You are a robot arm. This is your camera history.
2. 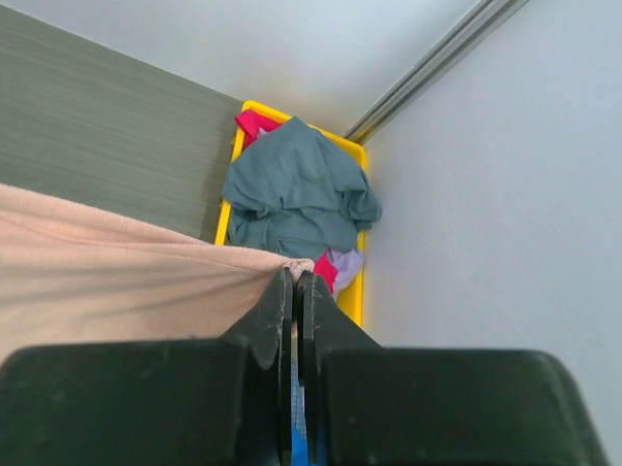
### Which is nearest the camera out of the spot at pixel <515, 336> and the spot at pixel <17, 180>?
spot at pixel <515, 336>

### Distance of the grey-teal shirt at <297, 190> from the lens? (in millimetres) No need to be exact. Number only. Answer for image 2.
606

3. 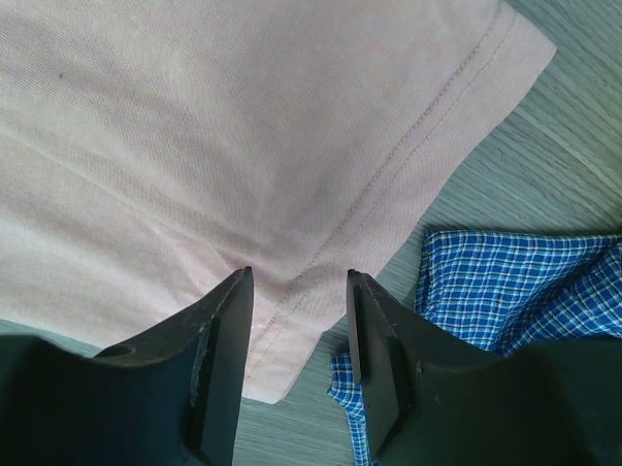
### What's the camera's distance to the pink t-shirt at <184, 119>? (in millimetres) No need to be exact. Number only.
148

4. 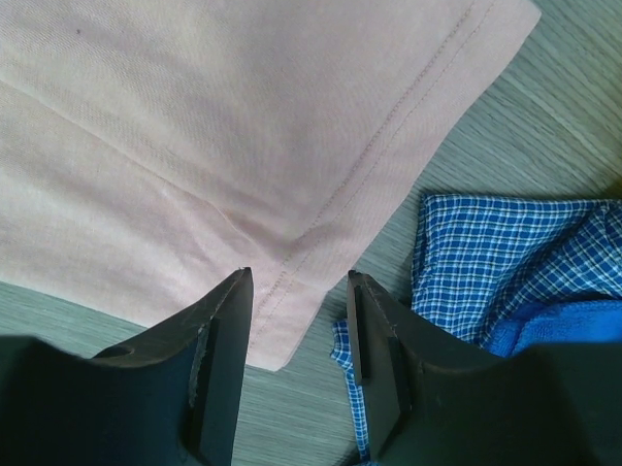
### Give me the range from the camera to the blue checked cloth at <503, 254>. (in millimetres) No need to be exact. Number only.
206

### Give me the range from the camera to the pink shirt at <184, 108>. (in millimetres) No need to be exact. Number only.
159

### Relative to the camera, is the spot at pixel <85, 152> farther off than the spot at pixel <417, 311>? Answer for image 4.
No.

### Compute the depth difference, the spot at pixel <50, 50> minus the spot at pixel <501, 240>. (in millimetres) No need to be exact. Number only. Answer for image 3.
-54

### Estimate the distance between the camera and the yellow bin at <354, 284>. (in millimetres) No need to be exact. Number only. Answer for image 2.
657

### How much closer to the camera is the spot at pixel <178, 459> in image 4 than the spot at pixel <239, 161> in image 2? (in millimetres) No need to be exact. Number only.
531

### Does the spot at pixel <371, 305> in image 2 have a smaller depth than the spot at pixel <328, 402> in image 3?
No.

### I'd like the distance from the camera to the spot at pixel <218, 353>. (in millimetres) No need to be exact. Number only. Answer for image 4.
92

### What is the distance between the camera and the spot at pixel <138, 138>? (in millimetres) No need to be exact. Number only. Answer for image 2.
624

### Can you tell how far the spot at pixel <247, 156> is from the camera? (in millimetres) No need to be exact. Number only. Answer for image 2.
611

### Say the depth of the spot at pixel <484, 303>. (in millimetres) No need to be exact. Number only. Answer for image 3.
198

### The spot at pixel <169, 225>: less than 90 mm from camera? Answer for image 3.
No.

